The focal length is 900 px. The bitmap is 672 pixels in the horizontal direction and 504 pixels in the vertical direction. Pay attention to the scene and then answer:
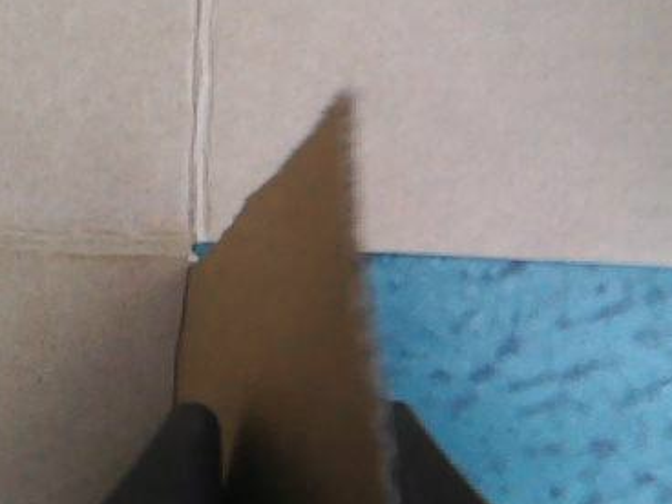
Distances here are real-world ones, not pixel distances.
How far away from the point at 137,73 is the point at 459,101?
0.207ft

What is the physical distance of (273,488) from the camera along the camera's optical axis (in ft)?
0.340

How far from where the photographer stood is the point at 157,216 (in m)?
0.174

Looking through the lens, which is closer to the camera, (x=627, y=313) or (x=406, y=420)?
(x=406, y=420)

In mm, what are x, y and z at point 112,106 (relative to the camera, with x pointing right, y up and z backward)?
(-44, 29, -175)

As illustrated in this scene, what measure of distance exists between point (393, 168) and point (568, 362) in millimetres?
50

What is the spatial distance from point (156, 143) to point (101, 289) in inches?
1.20

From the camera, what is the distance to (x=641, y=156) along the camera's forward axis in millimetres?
178

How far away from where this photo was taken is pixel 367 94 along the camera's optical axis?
0.578ft

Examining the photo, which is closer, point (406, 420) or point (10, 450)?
point (406, 420)

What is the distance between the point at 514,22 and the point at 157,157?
74 millimetres

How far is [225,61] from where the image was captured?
176 millimetres

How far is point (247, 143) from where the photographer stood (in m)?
0.175

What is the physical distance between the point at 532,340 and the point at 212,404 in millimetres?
72

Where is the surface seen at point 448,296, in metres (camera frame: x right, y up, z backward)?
(0.022, -0.009, -0.176)

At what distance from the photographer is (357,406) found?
8.4cm

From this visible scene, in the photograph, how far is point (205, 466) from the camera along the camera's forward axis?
0.101 meters

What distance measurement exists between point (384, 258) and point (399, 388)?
0.025 metres

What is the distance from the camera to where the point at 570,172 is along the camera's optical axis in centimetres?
17.7

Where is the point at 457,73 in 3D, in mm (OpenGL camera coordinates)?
(24, 35, -177)
